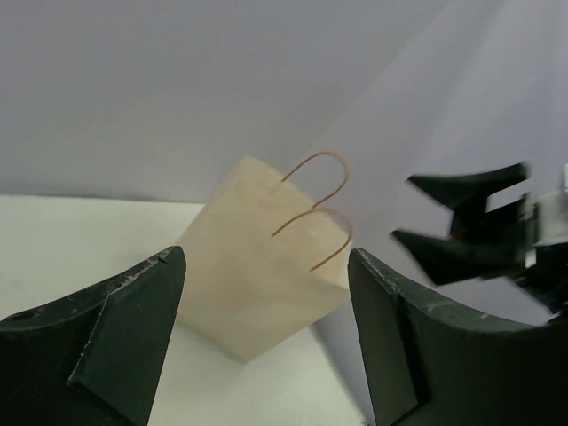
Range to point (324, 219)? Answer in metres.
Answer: It's roughly 0.64 metres from the lens.
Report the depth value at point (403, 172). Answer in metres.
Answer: Roughly 0.79 metres.
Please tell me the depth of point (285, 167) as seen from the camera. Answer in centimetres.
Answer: It's roughly 100 centimetres from the lens.
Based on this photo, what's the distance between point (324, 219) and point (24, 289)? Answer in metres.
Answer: My estimate is 0.50 metres.
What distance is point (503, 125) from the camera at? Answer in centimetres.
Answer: 66 centimetres.
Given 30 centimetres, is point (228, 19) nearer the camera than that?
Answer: No
